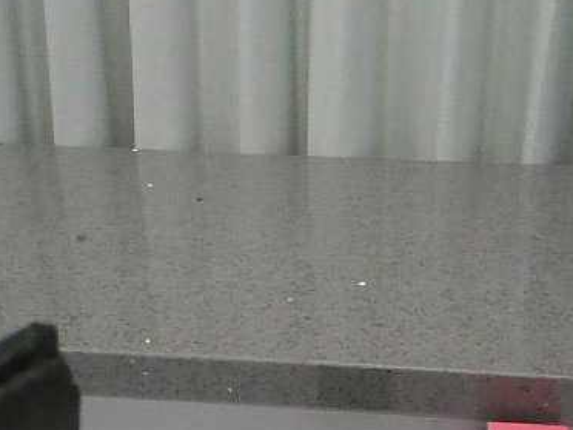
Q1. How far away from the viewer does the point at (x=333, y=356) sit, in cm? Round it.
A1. 59 cm.

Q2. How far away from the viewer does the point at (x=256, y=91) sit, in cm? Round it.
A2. 118 cm.

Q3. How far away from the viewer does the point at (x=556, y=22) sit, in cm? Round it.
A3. 106 cm.

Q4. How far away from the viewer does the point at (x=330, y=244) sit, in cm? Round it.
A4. 82 cm.

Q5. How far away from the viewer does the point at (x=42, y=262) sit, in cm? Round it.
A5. 79 cm.

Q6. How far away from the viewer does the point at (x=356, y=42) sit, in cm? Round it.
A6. 113 cm.

